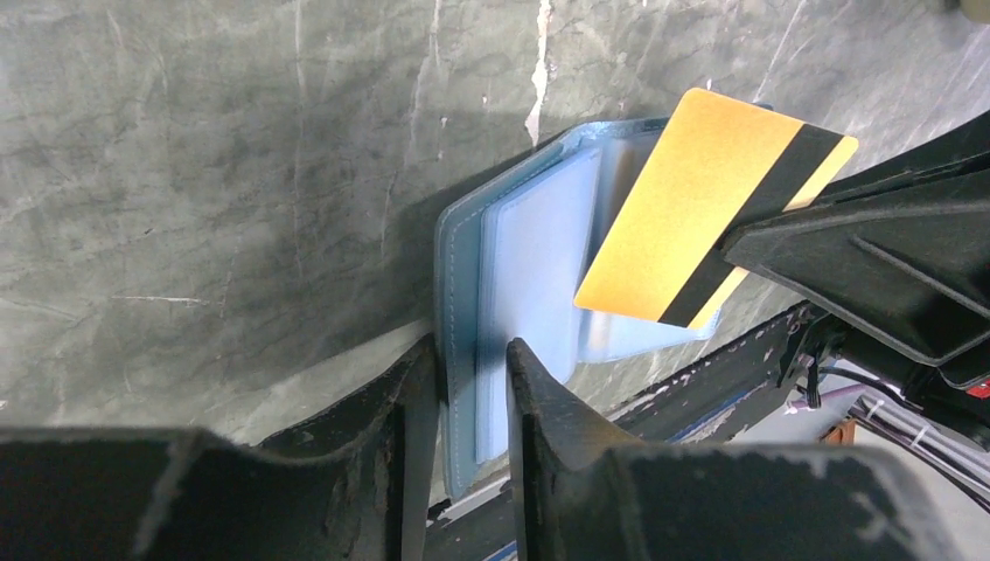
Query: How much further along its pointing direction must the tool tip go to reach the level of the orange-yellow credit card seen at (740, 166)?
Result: 4.1 centimeters
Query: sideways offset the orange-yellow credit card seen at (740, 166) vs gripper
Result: 7.9 centimeters to the right
